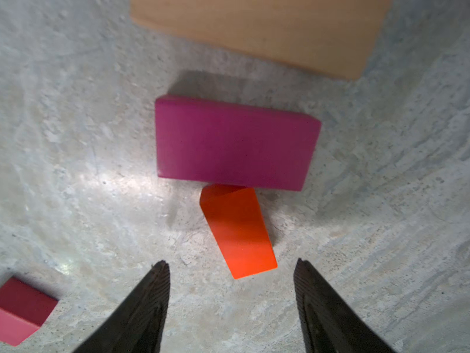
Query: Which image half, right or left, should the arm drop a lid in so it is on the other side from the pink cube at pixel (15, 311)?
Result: right
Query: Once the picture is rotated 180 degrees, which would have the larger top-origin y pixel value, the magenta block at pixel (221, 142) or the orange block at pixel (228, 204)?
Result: the magenta block
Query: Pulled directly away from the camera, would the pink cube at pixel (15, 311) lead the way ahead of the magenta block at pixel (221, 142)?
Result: yes
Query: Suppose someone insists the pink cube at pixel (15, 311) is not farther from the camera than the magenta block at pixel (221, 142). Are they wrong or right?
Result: wrong
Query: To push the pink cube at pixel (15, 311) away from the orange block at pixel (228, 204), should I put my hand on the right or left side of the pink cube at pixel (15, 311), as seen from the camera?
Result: right
